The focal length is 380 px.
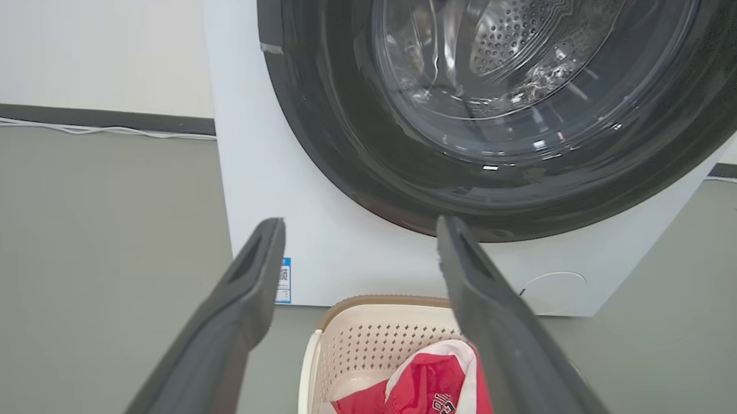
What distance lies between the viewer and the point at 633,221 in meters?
0.514

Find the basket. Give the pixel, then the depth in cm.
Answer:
[369,339], 50.5 cm

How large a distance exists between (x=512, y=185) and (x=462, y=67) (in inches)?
5.61

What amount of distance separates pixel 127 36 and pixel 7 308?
0.624 metres

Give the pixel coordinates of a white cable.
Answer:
(65, 127)

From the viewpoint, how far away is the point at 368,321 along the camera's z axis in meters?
0.495

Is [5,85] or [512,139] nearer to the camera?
[512,139]

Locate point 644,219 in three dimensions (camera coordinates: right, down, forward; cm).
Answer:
(37.4, 1.7, 51.3)

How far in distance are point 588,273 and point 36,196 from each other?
1.049 metres

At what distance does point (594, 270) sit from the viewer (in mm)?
583

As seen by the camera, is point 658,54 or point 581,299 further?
point 581,299

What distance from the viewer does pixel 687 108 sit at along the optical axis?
36.2cm

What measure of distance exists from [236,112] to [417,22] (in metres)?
0.203

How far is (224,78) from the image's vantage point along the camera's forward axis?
351 mm

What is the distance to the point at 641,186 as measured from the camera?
41.3 cm

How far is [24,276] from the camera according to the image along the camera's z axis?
624 mm

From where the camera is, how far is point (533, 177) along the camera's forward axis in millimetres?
420

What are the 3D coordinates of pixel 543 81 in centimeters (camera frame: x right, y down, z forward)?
(19.4, -13.9, 41.0)

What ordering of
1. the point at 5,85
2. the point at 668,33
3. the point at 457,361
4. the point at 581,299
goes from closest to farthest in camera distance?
the point at 668,33
the point at 457,361
the point at 581,299
the point at 5,85
